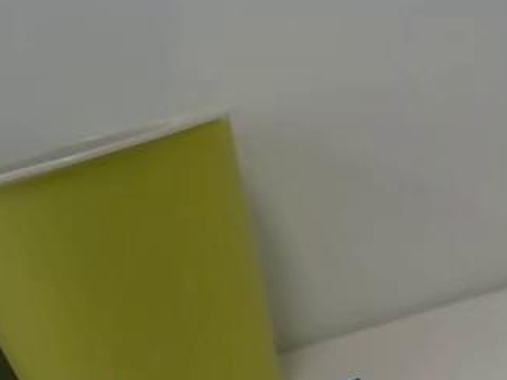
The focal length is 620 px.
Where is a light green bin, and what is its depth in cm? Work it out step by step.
Position in the image: (129, 328)
Edges: (2, 350), (264, 293)
Size in the image = sqrt((264 - 2)^2 + (350 - 293)^2) = 268 px
Actual size: about 16.8 cm
Depth = focal length * actual size / size in the image = 620 * 16.8 / 268 = 38.9 cm
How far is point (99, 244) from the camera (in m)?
0.33
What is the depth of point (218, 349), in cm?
39.0
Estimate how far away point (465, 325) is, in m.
0.53
